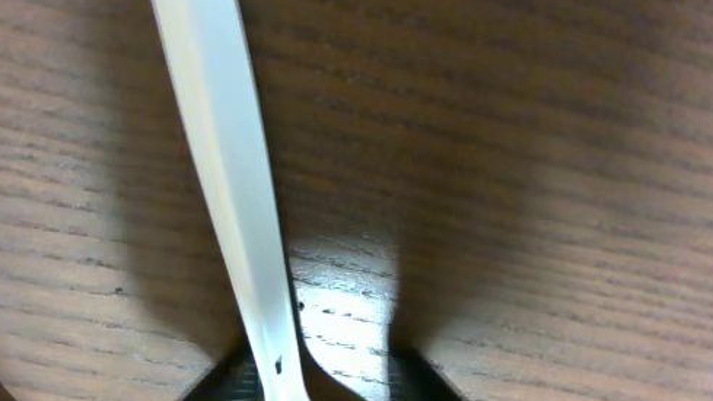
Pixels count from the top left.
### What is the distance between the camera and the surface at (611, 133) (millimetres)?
Looks like 79 mm.

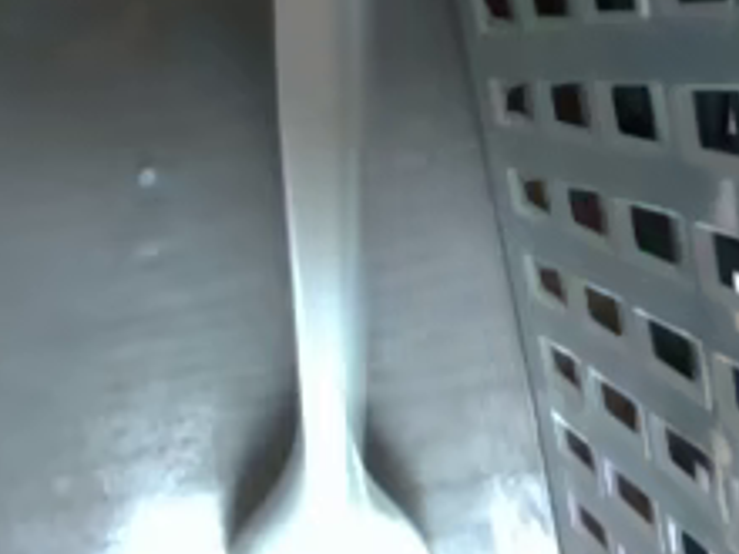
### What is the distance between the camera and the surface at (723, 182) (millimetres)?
Looks like 102 mm.

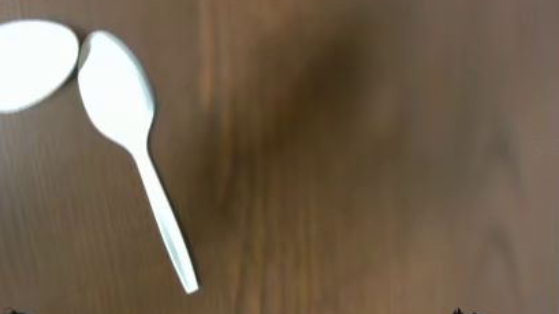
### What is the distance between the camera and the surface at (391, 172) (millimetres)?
Looks like 347 mm.

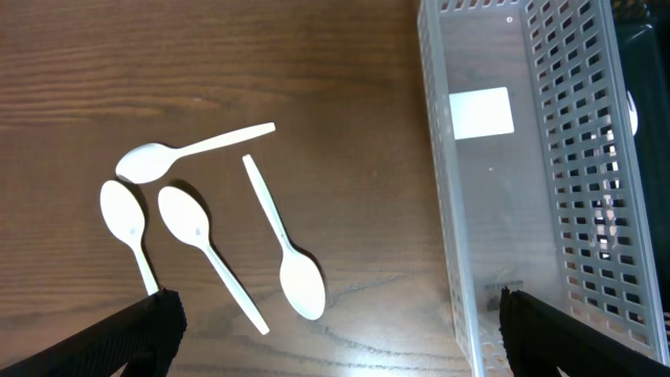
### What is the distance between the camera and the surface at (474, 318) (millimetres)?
Looks like 232 mm.

